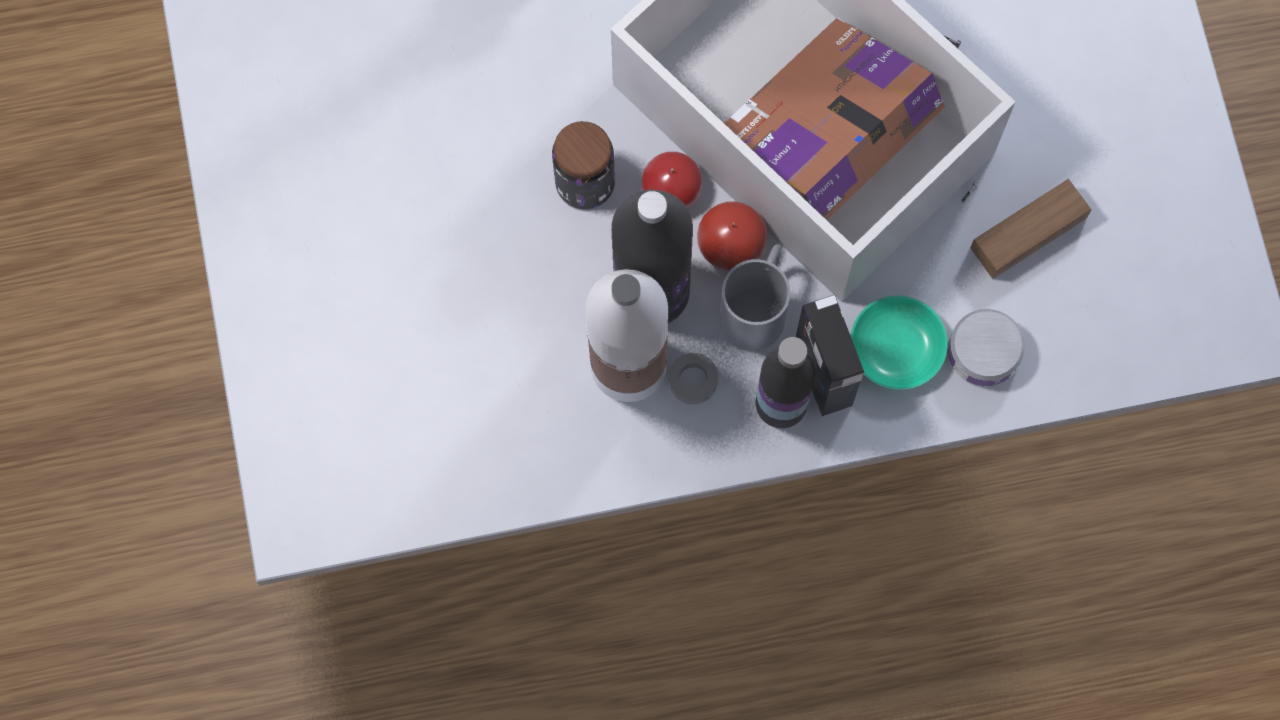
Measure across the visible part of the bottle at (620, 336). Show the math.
Actual size ≈ 8.3 cm
Endpoints: (588, 336), (666, 336)
Size in pixels = 666 − 588 = 78 px
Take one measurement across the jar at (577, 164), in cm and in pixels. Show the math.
Actual size ≈ 6.8 cm
Endpoints: (553, 166), (613, 163)
Size in pixels = √((613 − 553)² + (166 − 163)²) = 60 px
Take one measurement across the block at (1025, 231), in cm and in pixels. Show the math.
Actual size ≈ 14.2 cm
Endpoints: (980, 260), (1080, 196)
Size in pixels = √((1080 − 980)² + (260 − 196)²) = 119 px
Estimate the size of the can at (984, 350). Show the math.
Actual size ≈ 9.0 cm
Endpoints: (969, 382), (1003, 313)
Size in pixels = √((1003 − 969)² + (382 − 313)²) = 77 px
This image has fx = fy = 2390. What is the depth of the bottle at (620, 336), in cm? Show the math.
Distance = focal length × actual size ÷ size in pixels = 2390 × 8.3 ÷ 78 = 254.3 cm
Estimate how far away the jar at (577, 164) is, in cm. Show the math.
Distance = focal length × actual size ÷ size in pixels = 2390 × 6.8 ÷ 60 = 270.9 cm
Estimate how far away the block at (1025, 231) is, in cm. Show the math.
Distance = focal length × actual size ÷ size in pixels = 2390 × 14.2 ÷ 119 = 285.2 cm
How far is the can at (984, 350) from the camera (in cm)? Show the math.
Distance = focal length × actual size ÷ size in pixels = 2390 × 9.0 ÷ 77 = 279.4 cm
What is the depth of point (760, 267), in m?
2.697
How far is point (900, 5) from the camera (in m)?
2.695
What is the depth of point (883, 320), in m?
2.771
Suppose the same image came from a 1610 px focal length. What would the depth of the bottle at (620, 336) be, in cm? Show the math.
Distance = focal length × actual size ÷ size in pixels = 1610 × 8.3 ÷ 78 = 171.3 cm
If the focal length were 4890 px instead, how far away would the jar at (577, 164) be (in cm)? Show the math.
Distance = focal length × actual size ÷ size in pixels = 4890 × 6.8 ÷ 60 = 554.2 cm
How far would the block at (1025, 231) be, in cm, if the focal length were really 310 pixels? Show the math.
Distance = focal length × actual size ÷ size in pixels = 310 × 14.2 ÷ 119 = 37.0 cm
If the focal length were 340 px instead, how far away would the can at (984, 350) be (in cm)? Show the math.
Distance = focal length × actual size ÷ size in pixels = 340 × 9.0 ÷ 77 = 39.7 cm
